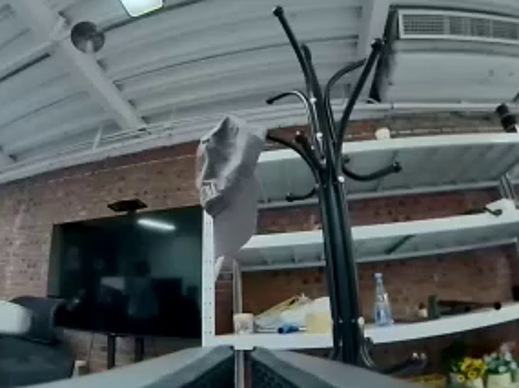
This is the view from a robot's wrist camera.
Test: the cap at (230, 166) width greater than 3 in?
yes
